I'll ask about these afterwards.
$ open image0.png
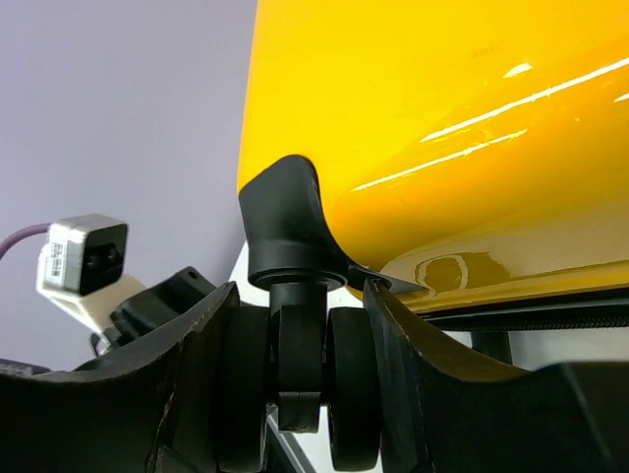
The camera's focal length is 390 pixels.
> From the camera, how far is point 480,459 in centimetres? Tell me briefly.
Roughly 2.9 cm.
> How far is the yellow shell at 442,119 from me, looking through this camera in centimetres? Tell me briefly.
That's 9.4 cm.
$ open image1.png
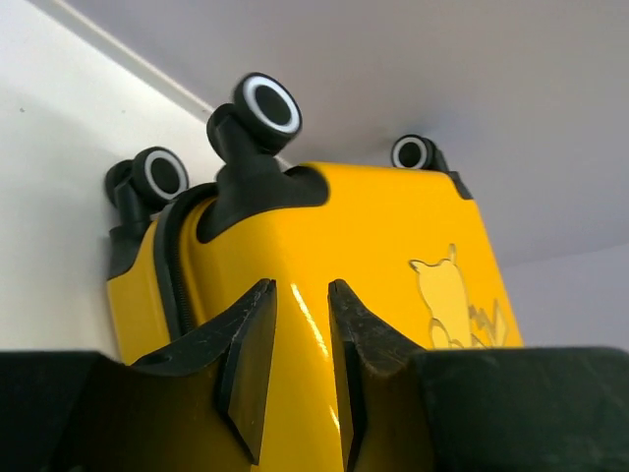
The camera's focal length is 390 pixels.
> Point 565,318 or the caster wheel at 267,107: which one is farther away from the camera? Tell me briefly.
That's point 565,318.
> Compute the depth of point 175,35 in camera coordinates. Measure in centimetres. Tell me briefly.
39.8 cm from the camera.
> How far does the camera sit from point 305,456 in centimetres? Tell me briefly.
The camera is 19.3 cm from point 305,456.
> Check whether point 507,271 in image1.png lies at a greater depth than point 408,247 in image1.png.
Yep
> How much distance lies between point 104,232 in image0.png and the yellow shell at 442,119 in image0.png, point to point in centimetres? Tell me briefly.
Around 19.7 cm.
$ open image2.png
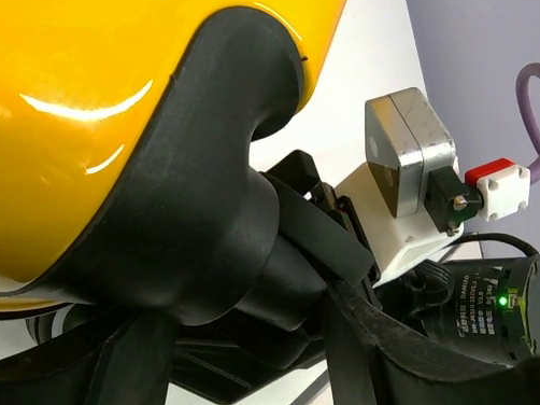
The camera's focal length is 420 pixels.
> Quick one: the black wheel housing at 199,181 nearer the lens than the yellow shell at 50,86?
Nope
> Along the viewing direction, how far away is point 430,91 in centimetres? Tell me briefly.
About 72.6 cm.
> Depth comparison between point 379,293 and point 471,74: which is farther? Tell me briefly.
Point 471,74 is further away.
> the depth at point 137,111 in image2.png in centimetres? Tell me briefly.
Estimated at 7.9 cm.
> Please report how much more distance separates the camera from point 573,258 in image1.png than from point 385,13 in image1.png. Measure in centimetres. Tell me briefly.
Point 573,258 in image1.png is farther by 47.7 cm.
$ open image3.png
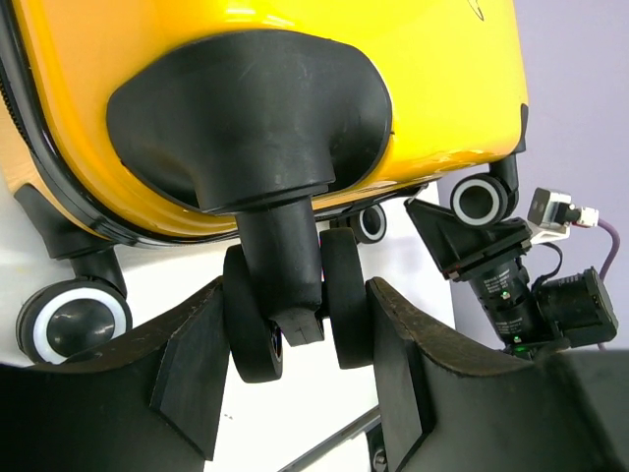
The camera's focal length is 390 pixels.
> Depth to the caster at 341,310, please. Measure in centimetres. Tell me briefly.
Approximately 12.3 cm.
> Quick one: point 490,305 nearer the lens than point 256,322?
Nope
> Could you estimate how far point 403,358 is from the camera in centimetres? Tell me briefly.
8.7 cm or so.
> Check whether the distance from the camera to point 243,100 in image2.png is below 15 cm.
Yep
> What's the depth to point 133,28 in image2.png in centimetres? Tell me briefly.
About 7.7 cm.
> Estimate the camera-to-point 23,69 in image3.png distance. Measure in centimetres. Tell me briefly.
Maybe 11.5 cm.
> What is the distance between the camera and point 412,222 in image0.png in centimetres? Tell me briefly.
Maybe 10.5 cm.
